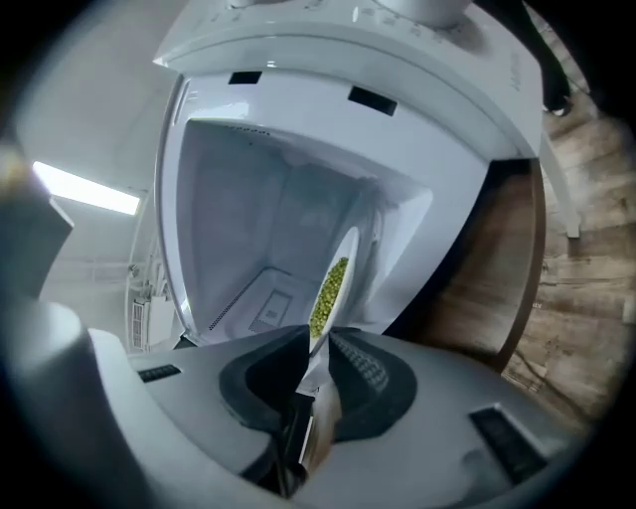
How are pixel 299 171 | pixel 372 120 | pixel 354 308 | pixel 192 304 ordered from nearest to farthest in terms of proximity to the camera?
pixel 372 120 → pixel 354 308 → pixel 192 304 → pixel 299 171

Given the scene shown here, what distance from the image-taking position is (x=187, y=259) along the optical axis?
0.129 metres

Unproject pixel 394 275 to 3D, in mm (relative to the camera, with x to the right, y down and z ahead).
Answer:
(49, 16, 92)

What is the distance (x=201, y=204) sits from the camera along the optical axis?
12.2 centimetres

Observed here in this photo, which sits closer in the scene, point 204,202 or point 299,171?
point 204,202

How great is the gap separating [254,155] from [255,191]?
0.070m

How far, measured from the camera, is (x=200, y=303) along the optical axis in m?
0.171

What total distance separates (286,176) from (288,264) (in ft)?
0.745

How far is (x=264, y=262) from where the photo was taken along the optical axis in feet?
1.281

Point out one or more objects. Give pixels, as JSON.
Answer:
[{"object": "plate", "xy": [333, 287]}]

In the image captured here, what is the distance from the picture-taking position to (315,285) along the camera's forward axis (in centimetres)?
41.6

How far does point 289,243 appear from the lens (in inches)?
15.05

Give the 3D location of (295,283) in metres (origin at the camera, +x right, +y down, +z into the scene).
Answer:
(-0.064, 0.090, 0.406)

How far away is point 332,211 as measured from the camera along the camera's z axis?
33.9 centimetres

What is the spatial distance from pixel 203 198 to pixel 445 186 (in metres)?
0.192

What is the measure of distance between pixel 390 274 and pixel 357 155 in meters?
0.075

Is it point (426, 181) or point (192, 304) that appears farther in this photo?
point (192, 304)

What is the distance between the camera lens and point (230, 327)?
22.6cm
